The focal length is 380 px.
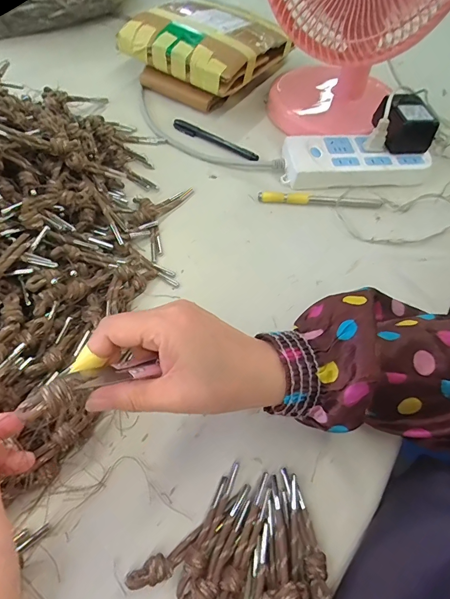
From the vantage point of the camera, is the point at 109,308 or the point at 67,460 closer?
the point at 67,460

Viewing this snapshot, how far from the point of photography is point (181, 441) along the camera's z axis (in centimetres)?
30.9

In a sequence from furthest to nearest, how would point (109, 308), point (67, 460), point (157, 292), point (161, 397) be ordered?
1. point (157, 292)
2. point (109, 308)
3. point (67, 460)
4. point (161, 397)

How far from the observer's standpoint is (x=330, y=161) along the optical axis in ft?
1.542

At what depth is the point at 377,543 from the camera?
26.8 cm

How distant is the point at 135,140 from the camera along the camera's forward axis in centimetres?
50.0

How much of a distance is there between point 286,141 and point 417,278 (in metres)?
0.244

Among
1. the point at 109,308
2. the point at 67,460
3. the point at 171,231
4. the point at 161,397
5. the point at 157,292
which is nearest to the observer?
the point at 161,397

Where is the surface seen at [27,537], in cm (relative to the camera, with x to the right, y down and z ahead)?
(-13.6, 16.5, 26.4)

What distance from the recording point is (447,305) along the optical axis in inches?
15.23

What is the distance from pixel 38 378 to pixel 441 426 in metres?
0.302

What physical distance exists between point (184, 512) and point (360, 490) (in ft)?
0.436

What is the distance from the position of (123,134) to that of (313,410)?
0.432 meters

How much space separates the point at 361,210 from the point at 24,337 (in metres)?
0.381

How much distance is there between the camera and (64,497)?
0.895 ft

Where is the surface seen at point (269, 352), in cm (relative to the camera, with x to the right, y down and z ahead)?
(2.9, 3.4, 24.5)

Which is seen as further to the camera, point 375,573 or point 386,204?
point 386,204

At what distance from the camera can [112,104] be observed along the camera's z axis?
21.84 inches

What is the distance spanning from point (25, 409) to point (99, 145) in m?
0.375

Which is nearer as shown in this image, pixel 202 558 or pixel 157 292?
pixel 202 558

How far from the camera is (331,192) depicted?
465 mm

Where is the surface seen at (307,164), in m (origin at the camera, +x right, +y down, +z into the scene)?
(0.101, -0.166, 0.465)

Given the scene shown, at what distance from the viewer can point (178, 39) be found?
0.515 m
